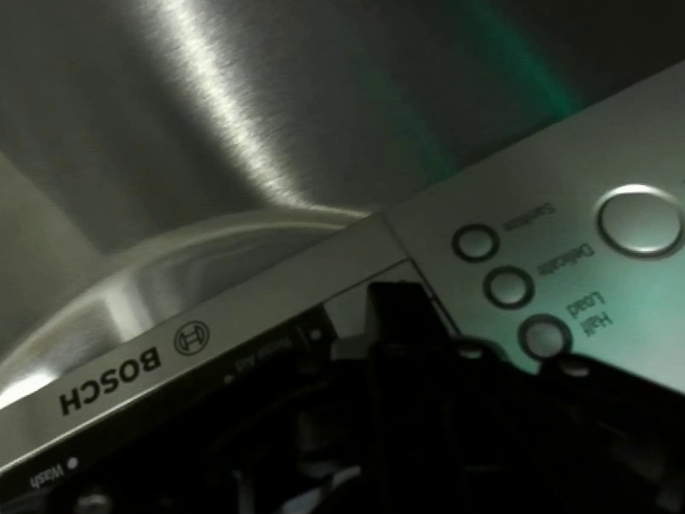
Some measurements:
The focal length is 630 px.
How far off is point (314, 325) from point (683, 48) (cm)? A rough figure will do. about 16cm
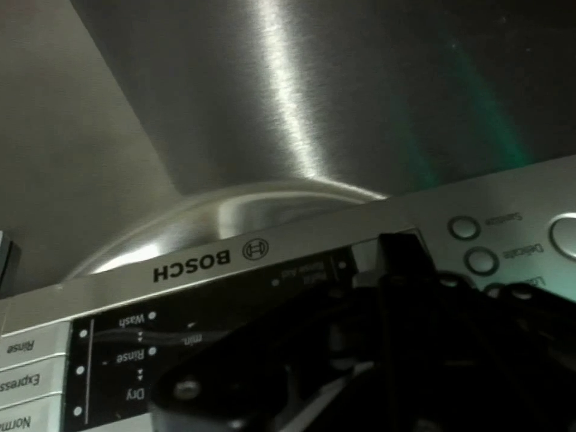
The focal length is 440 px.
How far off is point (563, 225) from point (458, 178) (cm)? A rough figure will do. about 6cm
